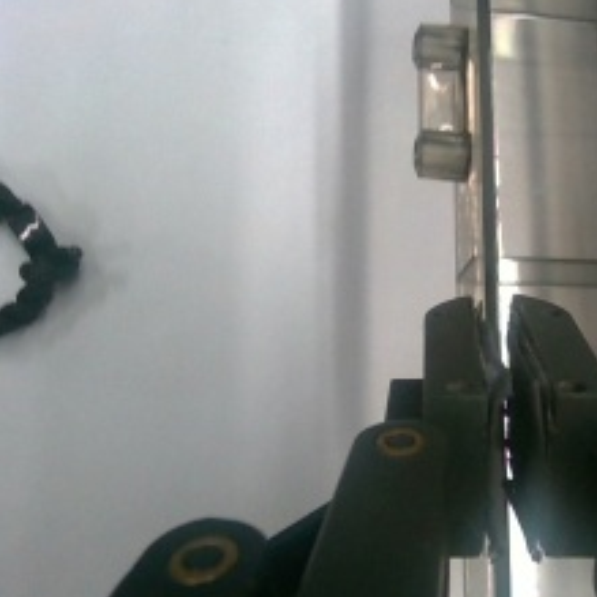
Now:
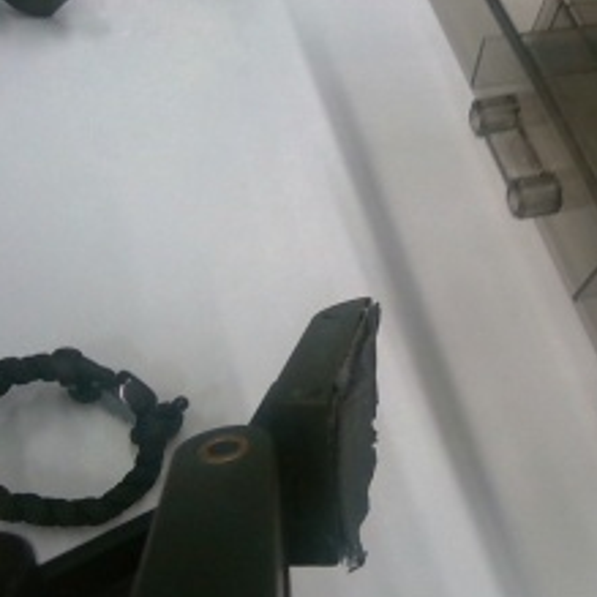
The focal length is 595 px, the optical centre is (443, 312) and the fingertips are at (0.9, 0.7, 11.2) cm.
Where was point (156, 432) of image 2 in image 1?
[45, 272]
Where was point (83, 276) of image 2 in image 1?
[27, 95]
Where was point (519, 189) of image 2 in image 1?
[424, 143]
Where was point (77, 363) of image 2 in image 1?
out of view
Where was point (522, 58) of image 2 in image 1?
out of view
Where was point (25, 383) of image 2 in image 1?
out of view
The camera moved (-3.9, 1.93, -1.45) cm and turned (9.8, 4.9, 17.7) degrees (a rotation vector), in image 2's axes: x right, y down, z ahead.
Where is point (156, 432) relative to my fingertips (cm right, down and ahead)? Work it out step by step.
Same point in image 1: (45, 272)
Lens distortion: small
Corrected for the turn = (45, 272) rotated by (-9.8, -4.9, -17.7) degrees = (-19, 516)
Disparity in x = -19 - 156 = -175 px
Pixels from centre = -19 - 443 = -462 px
Depth = (focal length × move right - pixels from centre × move ahead) / disparity = (595 × (-3.9) - (-462) × (-1.45)) / (-175) = (-2320.5 - 669.9) / (-175) = -2990.4 / (-175) = 17.1 cm
Right of the camera = (x - centre x) × depth / focal length = (156 - 443) × 17.1 / 595 = -8.2 cm
Down from the camera = (y - centre y) × depth / focal length = (432 - 312) × 17.1 / 595 = 3.4 cm
From the fingertips = (right, down, depth) - fingertips = (-8.2, 3.4, 17.1) - (0.9, 0.7, 11.2) = (-9.1, 2.7, 5.9) cm
Between the fingers? no
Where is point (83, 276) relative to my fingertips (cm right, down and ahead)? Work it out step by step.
Same point in image 1: (27, 95)
Lens distortion: small
Corrected for the turn = (27, 95) rotated by (-9.8, -4.9, -17.7) degrees = (-73, 339)
Disparity in x = -73 - 83 = -156 px
Pixels from centre = -73 - 443 = -516 px
Depth = (focal length × move right - pixels from centre × move ahead) / disparity = (595 × (-3.9) - (-516) × (-1.45)) / (-156) = (-2320.5 - 748.2) / (-156) = -3068.7 / (-156) = 19.7 cm
Right of the camera = (x - centre x) × depth / focal length = (83 - 443) × 19.7 / 595 = -11.9 cm
Down from the camera = (y - centre y) × depth / focal length = (276 - 312) × 19.7 / 595 = -1.2 cm
From the fingertips = (right, down, depth) - fingertips = (-11.9, -1.2, 19.7) - (0.9, 0.7, 11.2) = (-12.8, -1.9, 8.5) cm
Between the fingers? no
